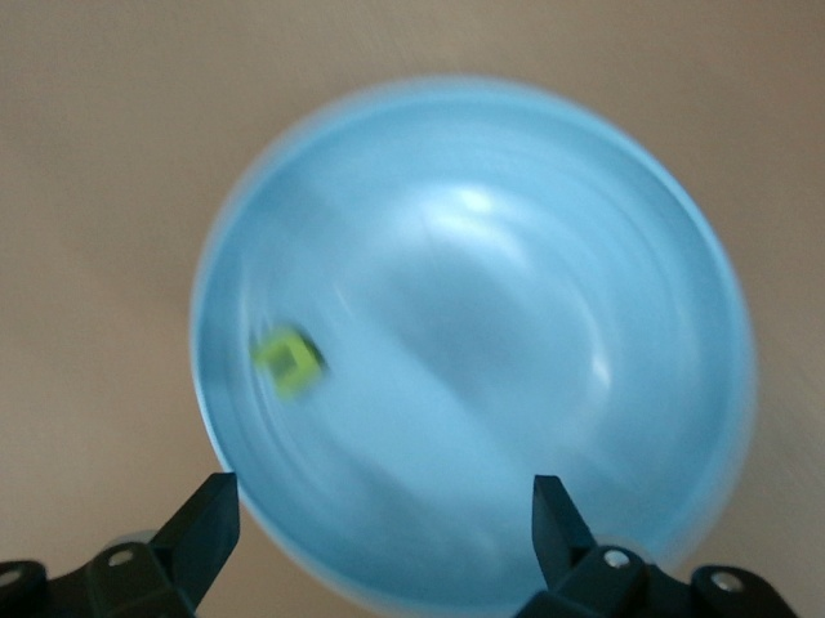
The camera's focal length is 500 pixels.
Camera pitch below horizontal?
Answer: ~74 deg
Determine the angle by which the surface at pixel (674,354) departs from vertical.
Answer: ~64 deg
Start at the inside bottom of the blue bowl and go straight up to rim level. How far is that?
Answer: ~2.0 centimetres
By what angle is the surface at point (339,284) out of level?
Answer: ~4 deg
